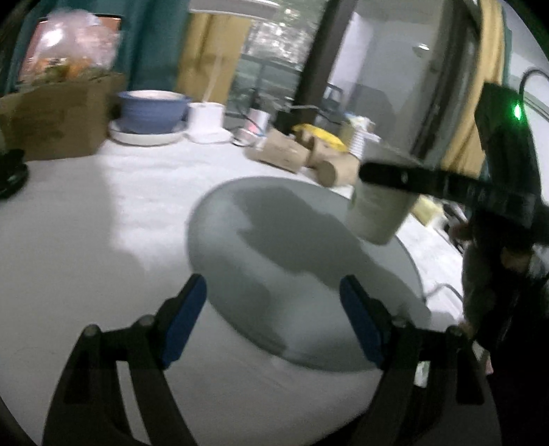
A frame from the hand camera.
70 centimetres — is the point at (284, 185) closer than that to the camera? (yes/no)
Yes

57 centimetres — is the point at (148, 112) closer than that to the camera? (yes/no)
Yes

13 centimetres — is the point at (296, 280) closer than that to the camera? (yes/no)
No

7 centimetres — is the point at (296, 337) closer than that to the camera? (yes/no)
No

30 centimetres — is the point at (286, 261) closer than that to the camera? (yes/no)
Yes

